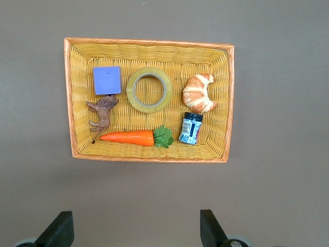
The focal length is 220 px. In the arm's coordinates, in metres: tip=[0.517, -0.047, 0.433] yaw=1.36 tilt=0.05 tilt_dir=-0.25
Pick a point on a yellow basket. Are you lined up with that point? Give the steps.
Yellow basket: pixel (225, 101)
Where the gripper would land: (146, 131)
Offset right in the image ~ 0.193 m
Offset up in the image ~ 0.076 m
Image right, in the arm's axes = (cos(yaw), sin(yaw)) = (cos(1.36), sin(1.36)) = (0.209, 0.978)
Image up, in the arm's axes = (-sin(yaw), cos(yaw)) = (-0.978, 0.209)
Move = offset right * image right + offset up * image up = 0.193 * (0.209, 0.978) + 0.076 * (-0.978, 0.209) = (-0.034, 0.205) m
New position = tip + move = (0.517, -0.047) + (-0.034, 0.205) = (0.483, 0.158) m
Length of the move = sqrt((-0.034)**2 + 0.205**2) = 0.208 m
Lined up (within 0.02 m)? 0.208 >= 0.02, so no
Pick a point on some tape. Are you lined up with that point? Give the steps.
Tape: pixel (149, 90)
Where the gripper would land: (146, 131)
Offset right in the image ~ 0.009 m
Offset up in the image ~ 0.105 m
Image right, in the arm's axes = (cos(yaw), sin(yaw)) = (cos(1.36), sin(1.36)) = (0.209, 0.978)
Image up, in the arm's axes = (-sin(yaw), cos(yaw)) = (-0.978, 0.209)
Move = offset right * image right + offset up * image up = 0.009 * (0.209, 0.978) + 0.105 * (-0.978, 0.209) = (-0.101, 0.031) m
New position = tip + move = (0.517, -0.047) + (-0.101, 0.031) = (0.416, -0.016) m
Length of the move = sqrt((-0.101)**2 + 0.031**2) = 0.106 m
Lined up (within 0.02 m)? 0.106 >= 0.02, so no
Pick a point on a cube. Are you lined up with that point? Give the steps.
Cube: pixel (108, 80)
Where the gripper would land: (146, 131)
Offset right in the image ~ -0.086 m
Offset up in the image ~ 0.126 m
Image right, in the arm's axes = (cos(yaw), sin(yaw)) = (cos(1.36), sin(1.36)) = (0.209, 0.978)
Image up, in the arm's axes = (-sin(yaw), cos(yaw)) = (-0.978, 0.209)
Move = offset right * image right + offset up * image up = -0.086 * (0.209, 0.978) + 0.126 * (-0.978, 0.209) = (-0.141, -0.058) m
New position = tip + move = (0.517, -0.047) + (-0.141, -0.058) = (0.376, -0.105) m
Length of the move = sqrt((-0.141)**2 + (-0.058)**2) = 0.152 m
Lined up (within 0.02 m)? 0.152 >= 0.02, so no
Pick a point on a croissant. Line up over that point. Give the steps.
Croissant: pixel (199, 93)
Where the gripper would land: (146, 131)
Offset right in the image ~ 0.131 m
Offset up in the image ~ 0.096 m
Image right, in the arm's axes = (cos(yaw), sin(yaw)) = (cos(1.36), sin(1.36)) = (0.209, 0.978)
Image up, in the arm's axes = (-sin(yaw), cos(yaw)) = (-0.978, 0.209)
Move = offset right * image right + offset up * image up = 0.131 * (0.209, 0.978) + 0.096 * (-0.978, 0.209) = (-0.067, 0.148) m
New position = tip + move = (0.517, -0.047) + (-0.067, 0.148) = (0.450, 0.101) m
Length of the move = sqrt((-0.067)**2 + 0.148**2) = 0.162 m
Lined up already (within 0.02 m)? 0.162 >= 0.02, so no
